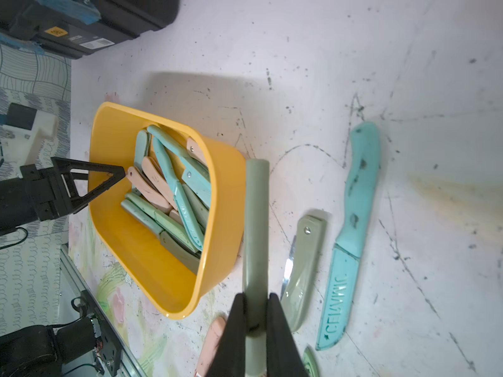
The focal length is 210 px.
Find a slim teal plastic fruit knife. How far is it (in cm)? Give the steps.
Location: (348, 246)
Edge pixels: (333, 345), (369, 121)
Apparent size = sqrt((369 - 333)**2 + (345 - 121)**2) = 227 px
True size ~ 15.8 cm
Depth = focal length * true size / apparent size = 210 * 15.8 / 227 = 14.6 cm
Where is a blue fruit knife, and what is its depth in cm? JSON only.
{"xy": [185, 210], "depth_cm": 24.6}
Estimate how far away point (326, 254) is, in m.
0.170
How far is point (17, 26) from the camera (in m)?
0.312
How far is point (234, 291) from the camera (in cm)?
23.2
